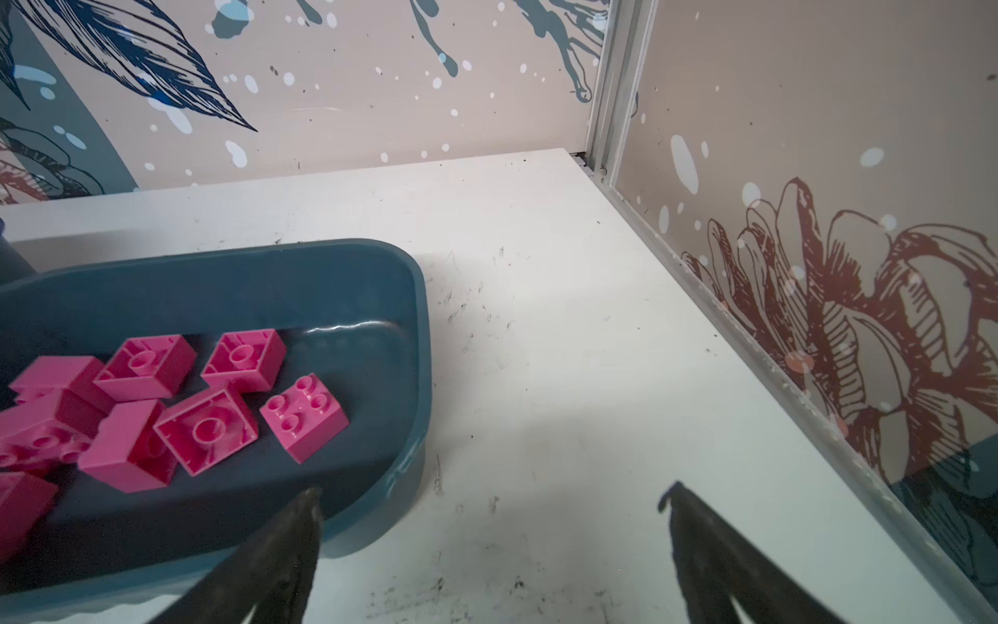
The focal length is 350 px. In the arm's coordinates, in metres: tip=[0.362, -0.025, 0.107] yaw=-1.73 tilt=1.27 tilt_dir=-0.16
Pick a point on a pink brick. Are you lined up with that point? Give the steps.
Pink brick: at (303, 414)
Where the gripper would land if it went straight down: (494, 585)
Offset right in the picture ≈ -0.104 m
Offset up in the picture ≈ 0.068 m
Picture right, in the arm's axes = (cos(yaw), sin(yaw)) = (cos(-1.73), sin(-1.73)) = (-0.159, -0.987)
Picture up, in the arm's axes = (-sin(yaw), cos(yaw)) = (0.987, -0.159)
Move = offset right × picture right + offset up × picture up = -0.104 × (-0.159, -0.987) + 0.068 × (0.987, -0.159) = (0.084, 0.092) m
New position = tip + move = (0.362, -0.025) + (0.084, 0.092) = (0.446, 0.067) m
Distance to move = √(0.084² + 0.092²) = 0.125 m
Lined up (within 0.02 m)? 0.125 ≥ 0.02, so no
